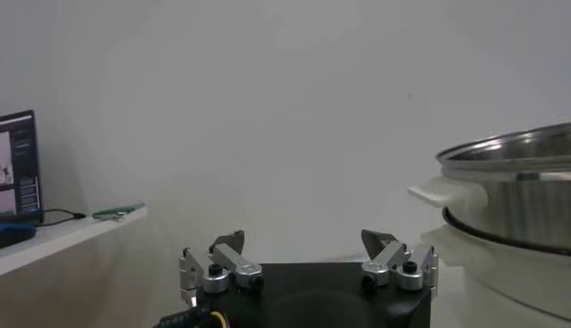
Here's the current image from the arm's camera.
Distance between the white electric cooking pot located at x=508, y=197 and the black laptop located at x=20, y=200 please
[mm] Approximately 849 millimeters.
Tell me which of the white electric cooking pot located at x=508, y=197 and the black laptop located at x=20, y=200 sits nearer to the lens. Looks like the white electric cooking pot.
